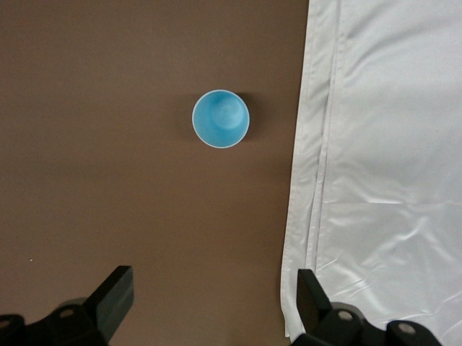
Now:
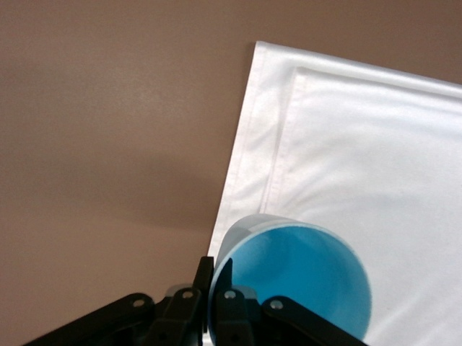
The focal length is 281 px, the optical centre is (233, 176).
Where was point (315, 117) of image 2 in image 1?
out of view
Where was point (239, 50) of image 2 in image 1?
out of view
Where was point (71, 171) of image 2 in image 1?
[197, 71]
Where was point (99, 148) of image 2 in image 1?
[214, 50]
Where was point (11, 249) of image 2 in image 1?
[165, 137]
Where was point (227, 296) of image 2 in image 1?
on the gripper
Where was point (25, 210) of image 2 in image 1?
[170, 107]
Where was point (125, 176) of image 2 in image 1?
[234, 68]
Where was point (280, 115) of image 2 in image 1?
out of view
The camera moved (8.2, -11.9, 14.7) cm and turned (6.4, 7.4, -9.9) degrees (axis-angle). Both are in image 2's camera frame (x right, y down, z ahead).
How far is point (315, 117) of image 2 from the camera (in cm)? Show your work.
Match in image 1: out of view, so can't triangulate
Depth ~ 27.2 cm
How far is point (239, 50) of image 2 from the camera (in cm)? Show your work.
Match in image 1: out of view, so can't triangulate
Depth ~ 26.4 cm
